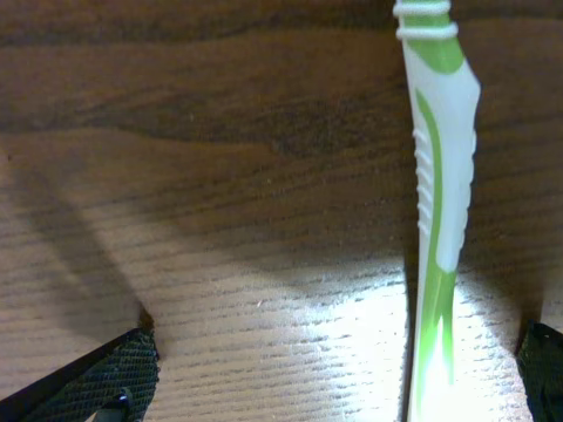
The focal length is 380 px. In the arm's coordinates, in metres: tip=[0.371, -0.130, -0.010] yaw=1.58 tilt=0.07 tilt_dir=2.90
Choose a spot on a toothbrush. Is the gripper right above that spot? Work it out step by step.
Toothbrush: at (442, 83)
Where the gripper would land: (326, 346)
Error right in the image ≈ 0.020 m
Error up in the image ≈ 0.064 m
Image right, in the arm's axes = (cos(yaw), sin(yaw)) = (cos(1.58), sin(1.58)) = (-0.009, 1.000)
Image up, in the arm's axes = (-sin(yaw), cos(yaw)) = (-1.000, -0.009)
Move = error right × image right + error up × image up = 0.020 × (-0.009, 1.000) + 0.064 × (-1.000, -0.009) = (-0.064, 0.019) m
Goal = tip + move = (0.371, -0.130) + (-0.064, 0.019) = (0.307, -0.111) m
Distance to move = √((-0.064)² + 0.019²) = 0.067 m
Lined up (within 0.02 m)? 0.067 ≥ 0.02, so no
